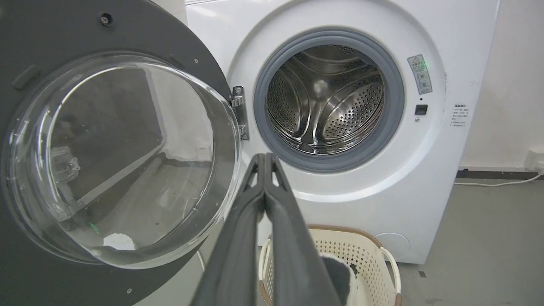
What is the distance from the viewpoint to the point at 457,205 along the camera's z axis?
0.806 metres

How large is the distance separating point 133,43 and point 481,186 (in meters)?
1.333

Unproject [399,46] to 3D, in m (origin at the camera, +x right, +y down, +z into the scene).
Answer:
(0.255, -0.199, 0.397)

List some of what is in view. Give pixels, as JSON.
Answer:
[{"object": "door", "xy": [106, 161]}]

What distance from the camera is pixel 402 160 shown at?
483 mm

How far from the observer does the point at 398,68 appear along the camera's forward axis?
415 millimetres

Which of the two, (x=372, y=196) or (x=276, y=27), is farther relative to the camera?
(x=372, y=196)

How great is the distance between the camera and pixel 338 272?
48.5 centimetres

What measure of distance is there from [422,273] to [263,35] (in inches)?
30.47

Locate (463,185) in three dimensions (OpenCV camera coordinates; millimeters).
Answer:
(887, 173, 914)

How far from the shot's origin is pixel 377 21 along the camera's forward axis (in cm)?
38.8

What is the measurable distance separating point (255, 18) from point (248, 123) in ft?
0.770

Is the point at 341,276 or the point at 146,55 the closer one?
the point at 146,55

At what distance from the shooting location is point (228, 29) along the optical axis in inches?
17.29

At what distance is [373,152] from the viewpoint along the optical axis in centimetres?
49.1

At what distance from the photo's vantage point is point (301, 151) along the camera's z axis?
22.50 inches

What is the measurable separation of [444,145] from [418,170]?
0.074 metres

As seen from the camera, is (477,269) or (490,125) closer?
(477,269)
